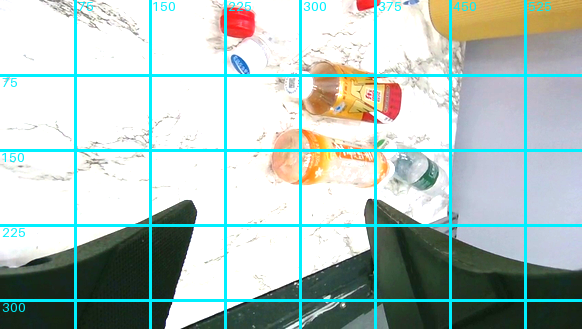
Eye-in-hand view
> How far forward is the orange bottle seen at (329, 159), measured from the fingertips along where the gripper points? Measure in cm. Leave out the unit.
14.5
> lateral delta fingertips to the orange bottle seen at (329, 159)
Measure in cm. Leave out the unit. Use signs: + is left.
-5.0
